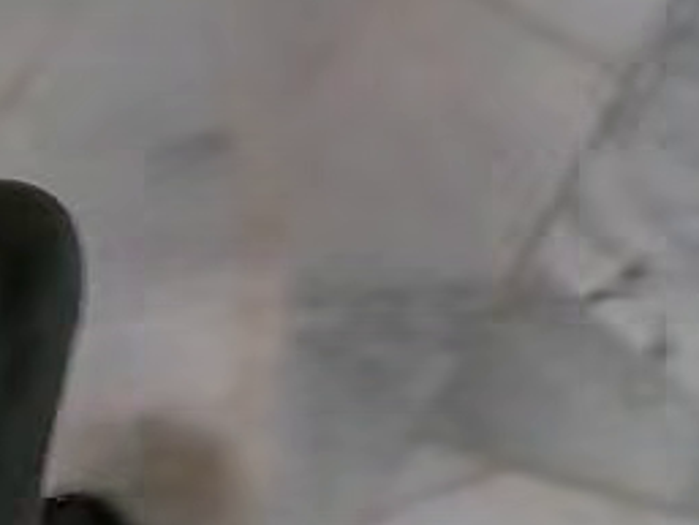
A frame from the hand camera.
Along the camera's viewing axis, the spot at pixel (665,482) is 64.8 centimetres out.
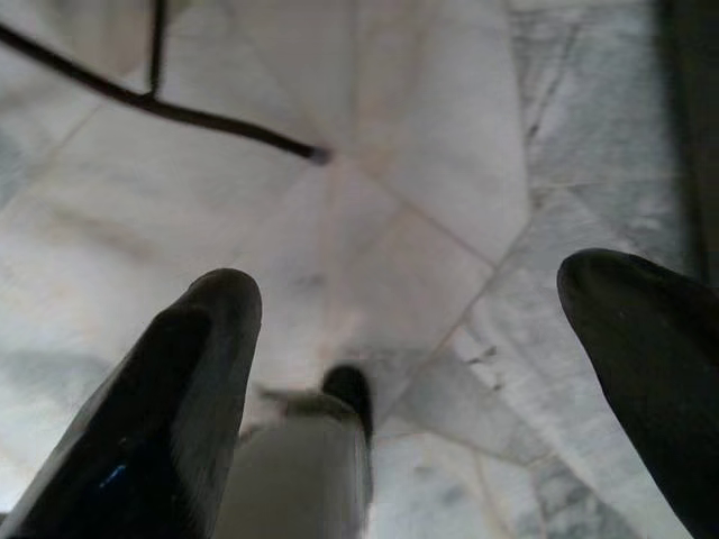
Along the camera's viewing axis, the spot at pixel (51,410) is 63.2 centimetres out.
